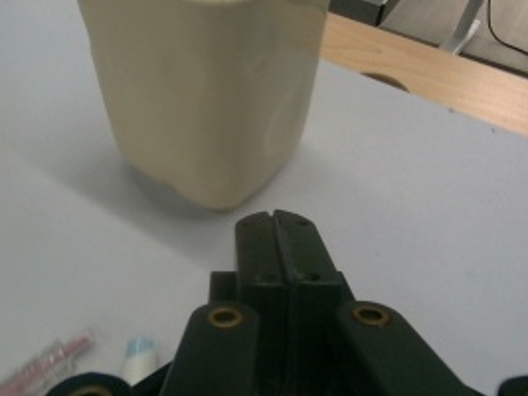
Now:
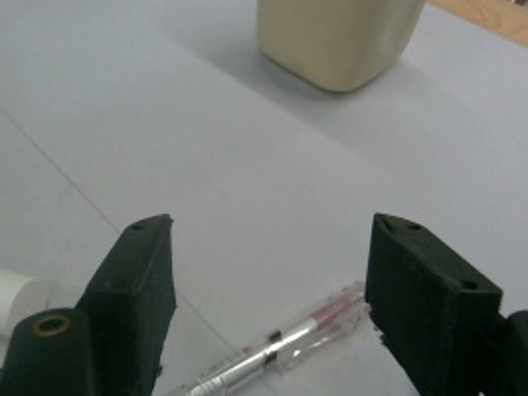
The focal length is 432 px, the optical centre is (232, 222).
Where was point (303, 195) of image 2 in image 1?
[30, 248]
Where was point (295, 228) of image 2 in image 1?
[12, 289]
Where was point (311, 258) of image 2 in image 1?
[23, 322]
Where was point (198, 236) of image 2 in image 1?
out of view
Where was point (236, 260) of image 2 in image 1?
out of view
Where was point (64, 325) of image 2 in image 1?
on the gripper
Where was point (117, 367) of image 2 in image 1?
on the gripper
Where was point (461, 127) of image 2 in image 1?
hidden
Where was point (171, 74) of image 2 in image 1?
out of view
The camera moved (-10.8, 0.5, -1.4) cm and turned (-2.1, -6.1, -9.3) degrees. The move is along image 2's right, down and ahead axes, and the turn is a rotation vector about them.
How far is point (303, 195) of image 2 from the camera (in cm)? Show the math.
Same point in image 1: (30, 248)
Lens distortion: small
Without the rotation = (30, 248) rotated by (2.1, 6.1, 9.3) degrees = (83, 203)
Parallax in x = 83 - 303 = -220 px
Pixels from centre = 83 - 232 = -149 px
Depth = (focal length * move right - pixels from centre * move ahead) / parallax = (432 * (-10.8) - (-149) * (-1.4)) / (-220) = (-4665.6 - 208.6) / (-220) = -4874.2 / (-220) = 22.2 cm
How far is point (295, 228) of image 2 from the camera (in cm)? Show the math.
Same point in image 1: (12, 289)
Lens distortion: small
Without the rotation = (12, 289) rotated by (2.1, 6.1, 9.3) degrees = (61, 239)
Parallax in x = 61 - 295 = -234 px
Pixels from centre = 61 - 232 = -171 px
Depth = (focal length * move right - pixels from centre * move ahead) / parallax = (432 * (-10.8) - (-171) * (-1.4)) / (-234) = (-4665.6 - 239.4) / (-234) = -4905 / (-234) = 21.0 cm
